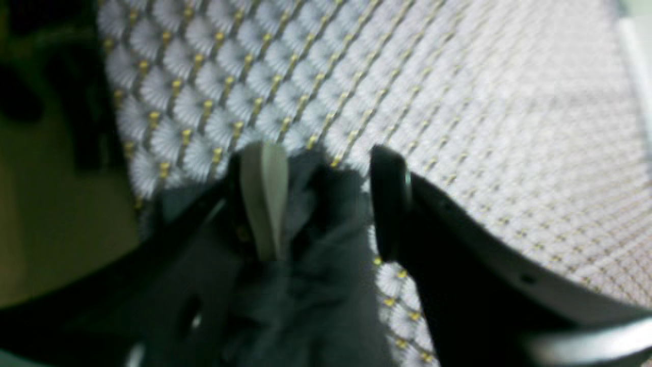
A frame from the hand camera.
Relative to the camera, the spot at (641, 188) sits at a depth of 405 mm.
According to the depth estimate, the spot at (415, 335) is 245 mm from the camera.
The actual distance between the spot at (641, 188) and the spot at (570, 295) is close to 552 mm.
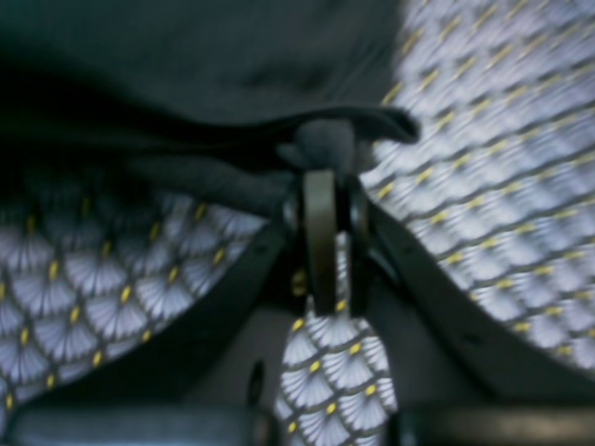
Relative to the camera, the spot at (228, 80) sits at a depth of 198 mm.
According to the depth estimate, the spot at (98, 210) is 210 mm from the camera.
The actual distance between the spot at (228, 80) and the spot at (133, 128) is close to 57 mm.
